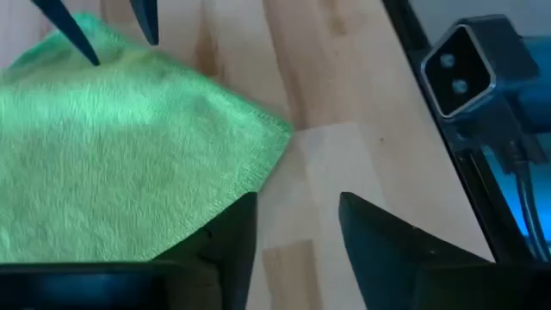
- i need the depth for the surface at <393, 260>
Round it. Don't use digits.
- Seven centimetres.
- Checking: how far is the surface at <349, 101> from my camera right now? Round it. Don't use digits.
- Twenty centimetres.
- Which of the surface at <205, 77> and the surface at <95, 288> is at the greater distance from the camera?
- The surface at <205, 77>.
